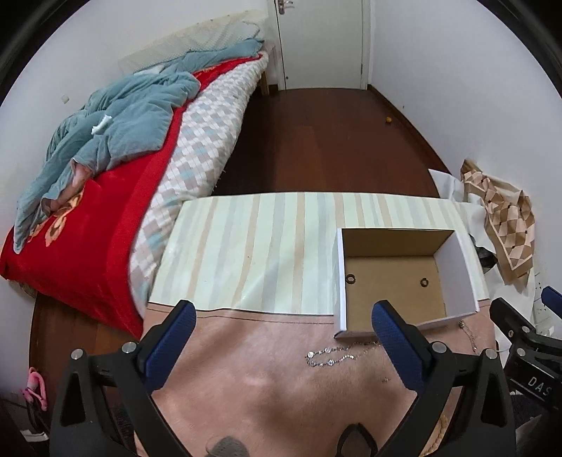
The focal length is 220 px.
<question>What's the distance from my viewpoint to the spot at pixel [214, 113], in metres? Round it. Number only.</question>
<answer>0.59</answer>
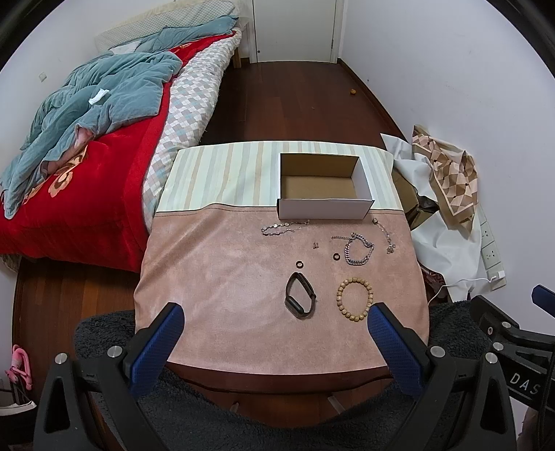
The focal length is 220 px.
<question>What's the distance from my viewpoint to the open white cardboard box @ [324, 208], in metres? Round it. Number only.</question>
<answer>0.42</answer>
